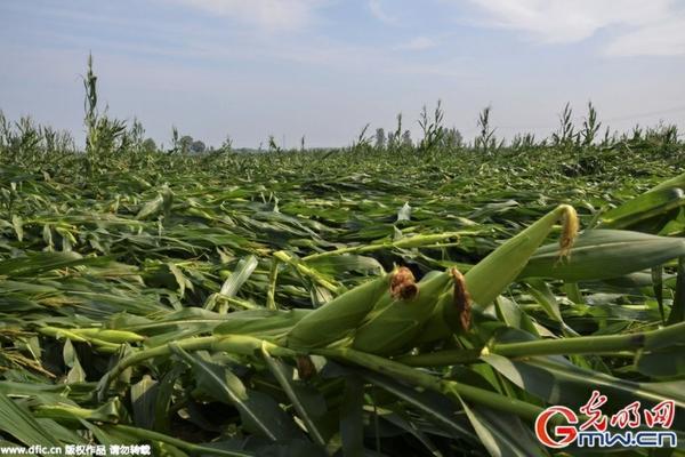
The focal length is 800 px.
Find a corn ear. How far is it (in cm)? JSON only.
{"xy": [518, 255], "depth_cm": 102.2}
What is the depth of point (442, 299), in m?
1.064
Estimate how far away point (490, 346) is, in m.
1.093
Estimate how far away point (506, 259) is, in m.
1.032
